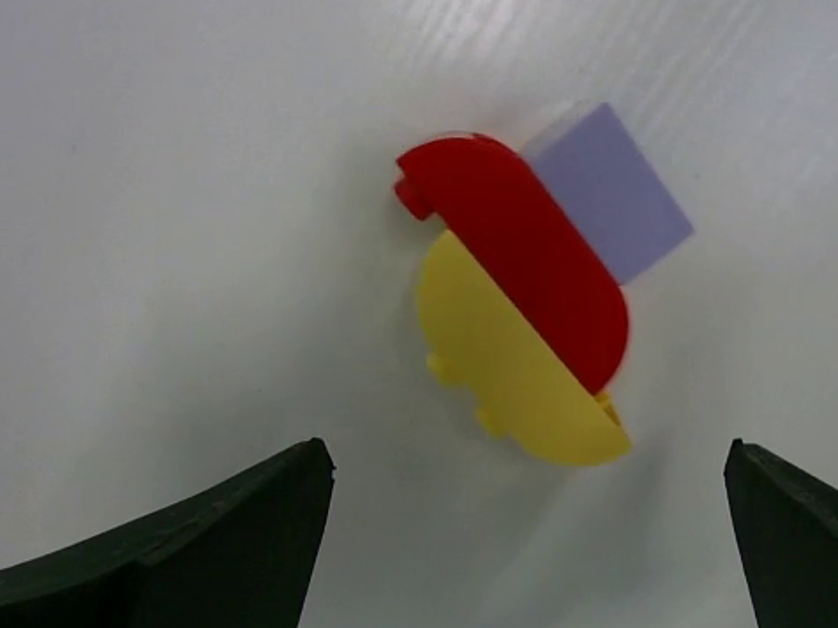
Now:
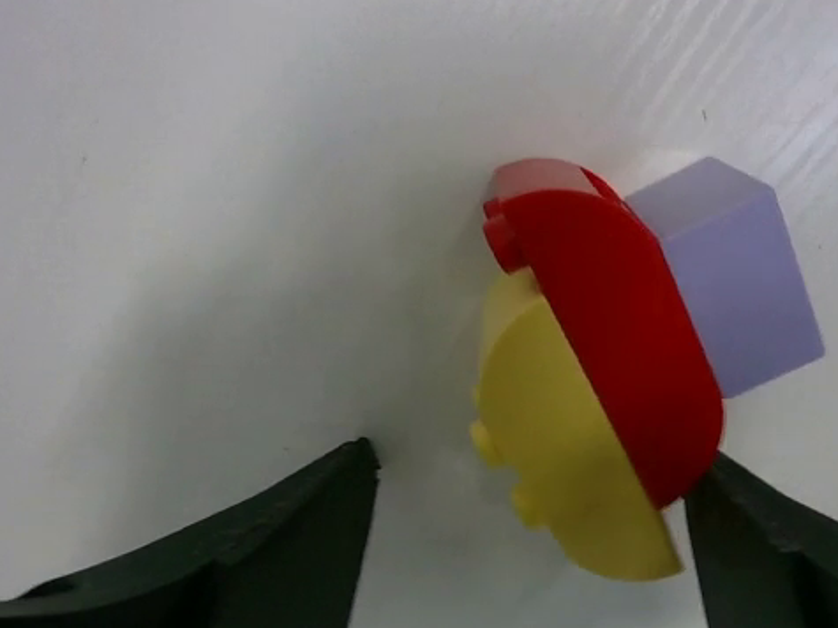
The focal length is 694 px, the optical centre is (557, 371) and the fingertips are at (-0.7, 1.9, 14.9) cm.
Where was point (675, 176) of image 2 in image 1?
[553, 121]
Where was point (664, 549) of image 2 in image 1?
[613, 432]
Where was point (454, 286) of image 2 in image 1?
[395, 252]
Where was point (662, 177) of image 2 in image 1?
[544, 125]
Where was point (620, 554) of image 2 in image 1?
[571, 443]
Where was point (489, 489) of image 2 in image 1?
[462, 423]
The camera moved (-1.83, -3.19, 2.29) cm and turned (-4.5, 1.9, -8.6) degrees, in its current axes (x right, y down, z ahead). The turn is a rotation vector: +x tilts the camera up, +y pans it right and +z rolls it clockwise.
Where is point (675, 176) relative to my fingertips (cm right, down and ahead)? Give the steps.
In image 1: (553, 121)
Lens distortion: small
With the camera's turn undone = (553, 121) rotated by (4.5, -1.9, 8.6) degrees = (572, 58)
Disparity in y = 58 − 176 = -118 px
Pixels from centre = 58 − 371 = -313 px
Depth = (focal length × move down − pixels from centre × move ahead) ÷ disparity = (694 × (-3.19) − (-313) × 2.29) ÷ (-118) = (-2213.86 − (-716.77)) ÷ (-118) = -1497.09 ÷ (-118) = 12.7 cm
Right of the camera = (x − centre x) × depth ÷ focal length = (675 − 557) × 12.7 ÷ 694 = 2.2 cm
Down from the camera = (y − centre y) × depth ÷ focal length = (176 − 371) × 12.7 ÷ 694 = -3.6 cm
Offset = (right, down, depth) − fingertips = (2.2, -3.6, 12.7) − (-0.7, 1.9, 14.9) = (2.9, -5.5, -2.2) cm
Between the fingers? no
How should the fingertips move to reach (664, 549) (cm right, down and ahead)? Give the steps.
In image 1: (613, 432)
Lens distortion: small
With the camera's turn undone = (613, 432) rotated by (4.5, -1.9, 8.6) degrees = (584, 383)
Disparity in y = 383 − 549 = -166 px
Pixels from centre = 383 − 371 = 12 px
Depth = (focal length × move down − pixels from centre × move ahead) ÷ disparity = (694 × (-3.19) − 12 × 2.29) ÷ (-166) = (-2213.86 − 27.48) ÷ (-166) = -2241.34 ÷ (-166) = 13.5 cm
Right of the camera = (x − centre x) × depth ÷ focal length = (664 − 557) × 13.5 ÷ 694 = 2.1 cm
Down from the camera = (y − centre y) × depth ÷ focal length = (549 − 371) × 13.5 ÷ 694 = 3.5 cm
Offset = (right, down, depth) − fingertips = (2.1, 3.5, 13.5) − (-0.7, 1.9, 14.9) = (2.8, 1.6, -1.4) cm
Between the fingers? maybe
